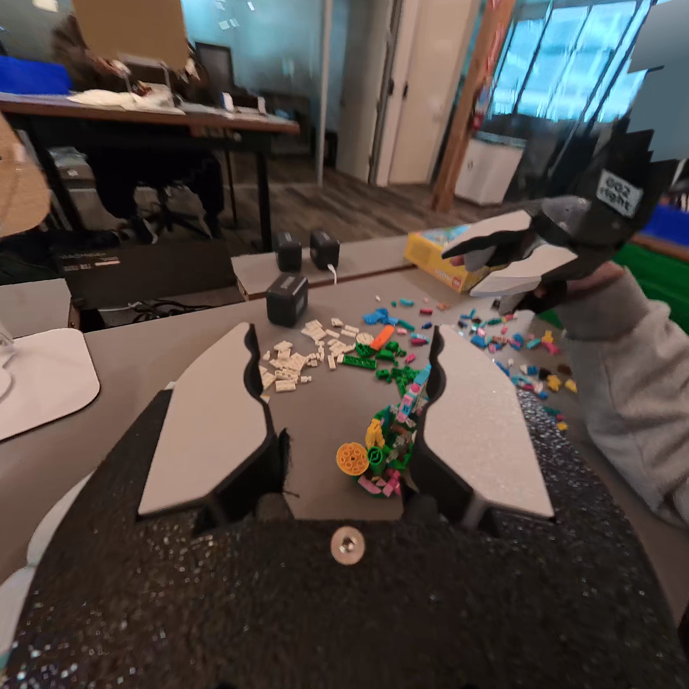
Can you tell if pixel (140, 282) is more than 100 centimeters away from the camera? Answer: no
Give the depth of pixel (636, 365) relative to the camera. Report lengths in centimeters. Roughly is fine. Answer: I'd say 29 centimeters.
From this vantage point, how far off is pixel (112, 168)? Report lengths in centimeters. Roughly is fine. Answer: It's about 155 centimeters away.
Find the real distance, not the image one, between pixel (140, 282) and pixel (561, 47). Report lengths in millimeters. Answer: They're about 6062 millimeters apart.
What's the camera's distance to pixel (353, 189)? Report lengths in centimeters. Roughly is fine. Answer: 407 centimeters from the camera.
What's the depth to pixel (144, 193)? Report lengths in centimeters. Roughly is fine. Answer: The depth is 231 centimeters.
